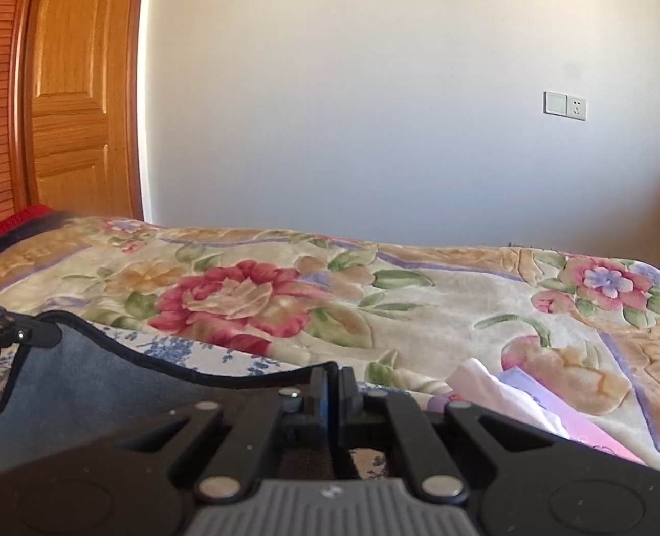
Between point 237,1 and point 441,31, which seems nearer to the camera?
point 441,31

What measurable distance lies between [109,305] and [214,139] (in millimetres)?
1308

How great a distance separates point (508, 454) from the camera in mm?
59

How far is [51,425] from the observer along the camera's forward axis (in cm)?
18.0

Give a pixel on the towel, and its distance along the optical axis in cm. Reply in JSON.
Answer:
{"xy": [91, 391], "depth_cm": 19.1}

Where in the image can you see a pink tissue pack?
(551, 406)

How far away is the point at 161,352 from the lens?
38.4 centimetres

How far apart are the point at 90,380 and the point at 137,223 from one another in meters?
0.880

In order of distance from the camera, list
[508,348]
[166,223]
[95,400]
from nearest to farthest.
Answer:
[95,400] < [508,348] < [166,223]

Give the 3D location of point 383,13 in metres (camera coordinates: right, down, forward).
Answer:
(0.207, -0.999, 1.226)

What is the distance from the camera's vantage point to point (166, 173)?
179.2 centimetres

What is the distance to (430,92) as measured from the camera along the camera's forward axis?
129.0 centimetres

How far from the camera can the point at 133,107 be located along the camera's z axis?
164.6 cm

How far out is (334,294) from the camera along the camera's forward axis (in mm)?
582

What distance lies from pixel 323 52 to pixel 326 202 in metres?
0.636

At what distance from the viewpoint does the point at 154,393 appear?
188 mm

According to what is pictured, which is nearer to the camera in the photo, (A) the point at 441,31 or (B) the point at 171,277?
(B) the point at 171,277

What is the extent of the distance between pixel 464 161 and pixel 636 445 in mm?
1254

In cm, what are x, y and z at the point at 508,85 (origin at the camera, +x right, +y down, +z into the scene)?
(65.7, -68.8, 118.0)
